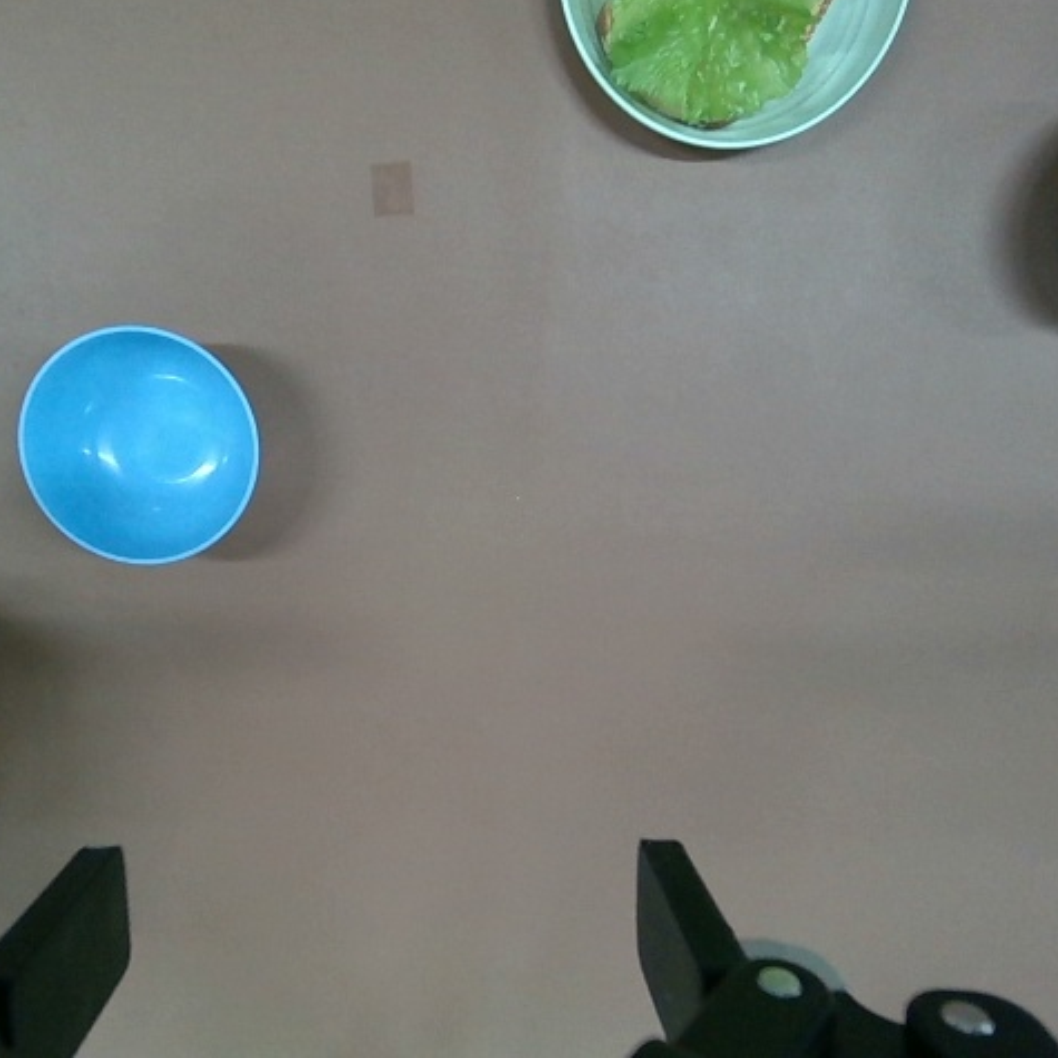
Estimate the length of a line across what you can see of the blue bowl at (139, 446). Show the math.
Actual size ≈ 13.4 cm
Opposite edges: (138, 326), (138, 562)
Size in pixels = 562 - 326 = 236 px
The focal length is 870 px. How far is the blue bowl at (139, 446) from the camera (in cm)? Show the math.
Depth = focal length * actual size / size in pixels = 870 * 13.4 / 236 = 49.4 cm
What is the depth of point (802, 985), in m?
0.10
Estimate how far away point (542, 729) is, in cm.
58.0
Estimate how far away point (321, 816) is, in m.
0.59
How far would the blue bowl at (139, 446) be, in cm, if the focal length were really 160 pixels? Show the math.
Depth = focal length * actual size / size in pixels = 160 * 13.4 / 236 = 9.1 cm
